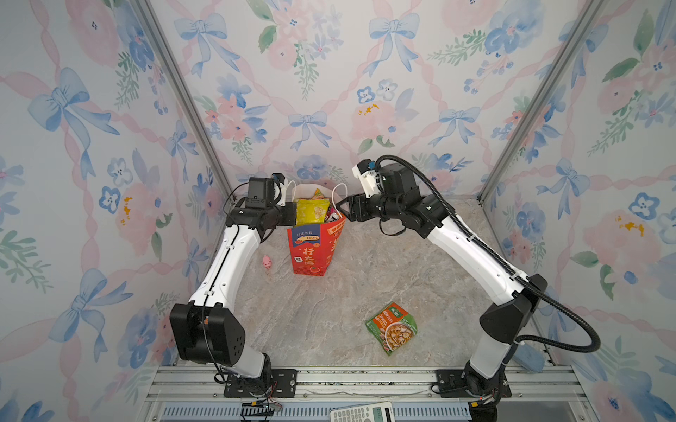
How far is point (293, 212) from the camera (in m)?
0.730
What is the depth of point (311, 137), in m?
1.033
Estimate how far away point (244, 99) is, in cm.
92.1
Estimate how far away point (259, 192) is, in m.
0.614
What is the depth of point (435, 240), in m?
0.526
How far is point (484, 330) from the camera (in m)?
0.523
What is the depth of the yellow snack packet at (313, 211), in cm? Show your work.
Endpoints: (313, 198), (313, 224)
Actual size ≈ 8.8 cm
Size in the image = 224 - 198 = 26 px
Focal length ≈ 260 px
Distance = focal length × actual size / size in the image = 260 × 8.8 / 26 = 88.0 cm
